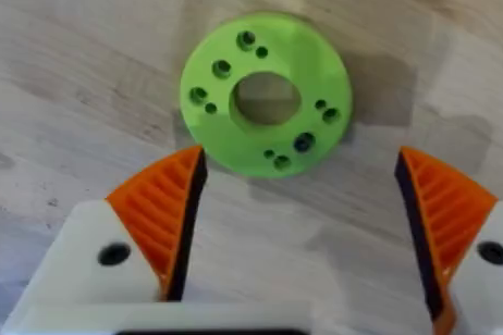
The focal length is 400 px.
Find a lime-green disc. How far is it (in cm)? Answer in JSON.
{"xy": [266, 42], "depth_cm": 18.9}
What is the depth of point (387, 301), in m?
0.297
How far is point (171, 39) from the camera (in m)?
0.208
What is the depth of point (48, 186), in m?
0.254
